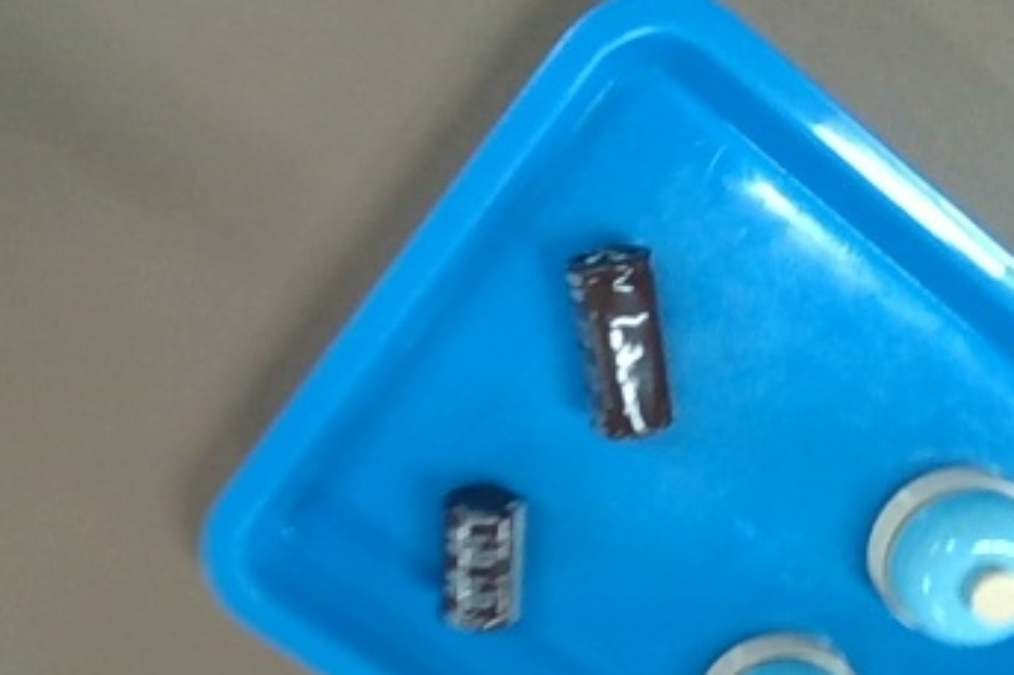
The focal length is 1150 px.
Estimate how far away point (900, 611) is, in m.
0.417
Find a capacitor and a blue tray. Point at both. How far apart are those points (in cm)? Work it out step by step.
Capacitor: at (611, 281), depth ≈ 37.1 cm
Blue tray: at (859, 346), depth ≈ 40.7 cm
Difference across the image ≈ 9.4 cm
Depth difference = 40.7 - 37.1 = 3.6 cm
Total distance = sqrt(difference across the image^2 + depth difference^2) = sqrt(9.4^2 + 3.6^2) = 10.1 cm
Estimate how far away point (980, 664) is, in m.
0.449
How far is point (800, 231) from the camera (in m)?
0.394
